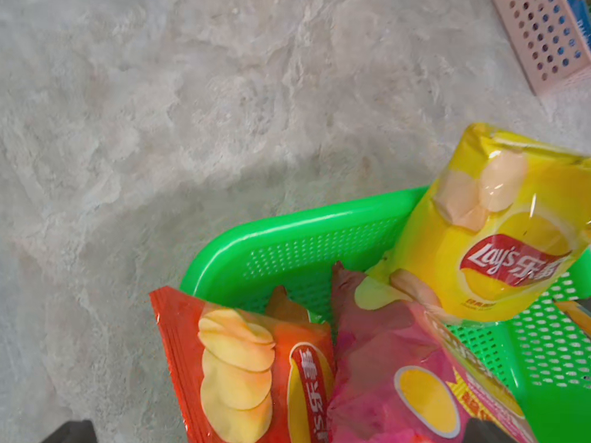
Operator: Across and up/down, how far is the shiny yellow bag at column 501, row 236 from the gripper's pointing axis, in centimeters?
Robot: Shift 16.0 cm right and 5.7 cm down.
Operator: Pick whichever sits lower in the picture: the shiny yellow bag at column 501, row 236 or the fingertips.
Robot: In the picture, the fingertips appear lower than the shiny yellow bag at column 501, row 236.
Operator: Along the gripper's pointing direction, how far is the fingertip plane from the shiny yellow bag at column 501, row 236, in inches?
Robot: The shiny yellow bag at column 501, row 236 is 7.2 in ahead.
